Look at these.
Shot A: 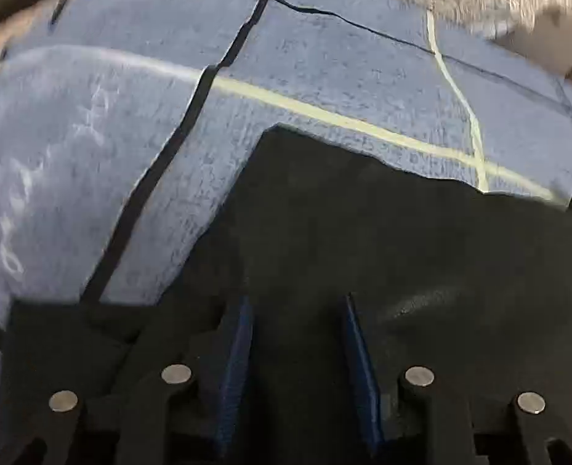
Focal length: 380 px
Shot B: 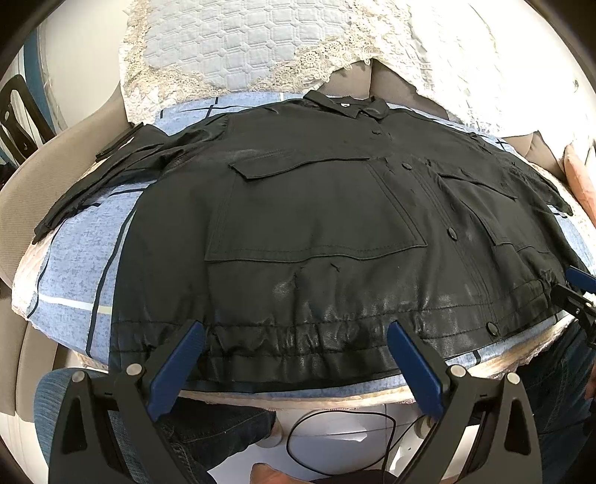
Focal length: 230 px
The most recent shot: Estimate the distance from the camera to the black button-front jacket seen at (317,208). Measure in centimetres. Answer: Approximately 22.2 cm
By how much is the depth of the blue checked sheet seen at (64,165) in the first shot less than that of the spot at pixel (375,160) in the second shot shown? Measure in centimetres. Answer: 15.0 cm
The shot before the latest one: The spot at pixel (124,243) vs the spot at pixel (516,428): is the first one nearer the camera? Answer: No
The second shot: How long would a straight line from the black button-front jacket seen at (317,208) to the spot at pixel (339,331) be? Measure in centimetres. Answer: Approximately 12.4 cm
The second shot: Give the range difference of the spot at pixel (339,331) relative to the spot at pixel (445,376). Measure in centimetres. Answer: Approximately 8.2 cm
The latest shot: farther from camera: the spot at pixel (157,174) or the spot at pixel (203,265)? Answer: The spot at pixel (157,174)
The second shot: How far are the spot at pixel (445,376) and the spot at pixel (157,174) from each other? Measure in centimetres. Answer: Approximately 35.8 cm
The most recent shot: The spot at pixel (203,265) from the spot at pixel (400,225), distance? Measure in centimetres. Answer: Approximately 18.4 cm
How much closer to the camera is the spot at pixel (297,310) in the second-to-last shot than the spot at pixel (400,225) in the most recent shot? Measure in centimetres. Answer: 8.3 cm
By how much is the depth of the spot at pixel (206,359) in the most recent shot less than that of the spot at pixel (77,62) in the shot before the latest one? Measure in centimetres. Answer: 5.7 cm
